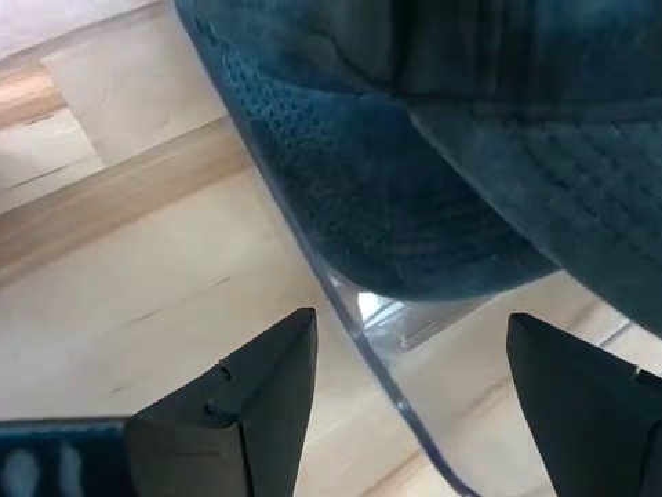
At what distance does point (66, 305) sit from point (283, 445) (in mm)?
123

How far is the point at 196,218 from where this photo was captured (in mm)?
179

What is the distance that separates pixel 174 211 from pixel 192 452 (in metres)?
0.14

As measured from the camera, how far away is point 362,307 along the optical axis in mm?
192

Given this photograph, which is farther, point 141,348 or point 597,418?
point 141,348

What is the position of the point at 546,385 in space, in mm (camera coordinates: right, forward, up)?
(42, 83, -27)

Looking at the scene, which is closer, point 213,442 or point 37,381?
point 213,442

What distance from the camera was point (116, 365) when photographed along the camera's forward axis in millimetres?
171

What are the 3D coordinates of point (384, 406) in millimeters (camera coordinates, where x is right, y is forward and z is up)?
(23, 192, -69)

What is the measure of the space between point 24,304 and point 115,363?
0.04 m

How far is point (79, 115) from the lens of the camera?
0.562 ft

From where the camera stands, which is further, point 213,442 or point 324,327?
point 324,327

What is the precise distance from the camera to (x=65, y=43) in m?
0.17

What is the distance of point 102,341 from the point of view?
171 mm

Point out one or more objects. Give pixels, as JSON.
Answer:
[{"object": "clear wall", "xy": [374, 358]}]

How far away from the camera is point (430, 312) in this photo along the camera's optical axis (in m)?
0.20

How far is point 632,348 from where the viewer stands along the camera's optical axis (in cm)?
22.2

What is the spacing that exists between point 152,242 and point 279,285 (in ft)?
0.16
